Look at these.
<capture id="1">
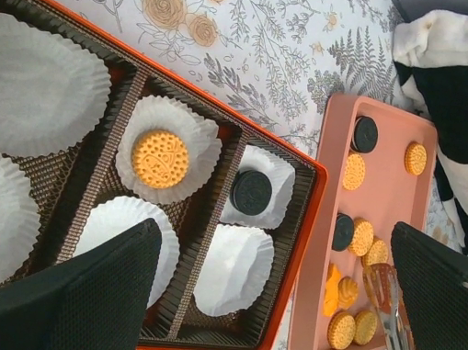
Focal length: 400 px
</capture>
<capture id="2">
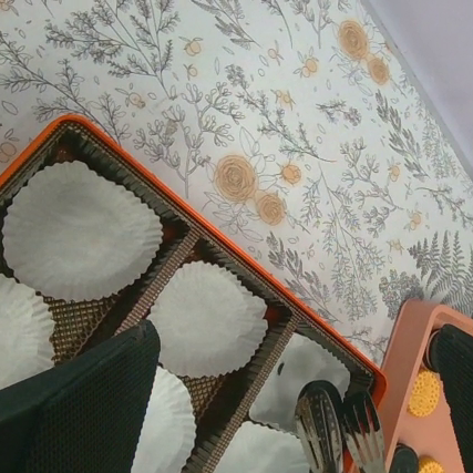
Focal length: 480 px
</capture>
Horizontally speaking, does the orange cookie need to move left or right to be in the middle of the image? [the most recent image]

left

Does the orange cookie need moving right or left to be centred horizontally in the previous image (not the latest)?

right

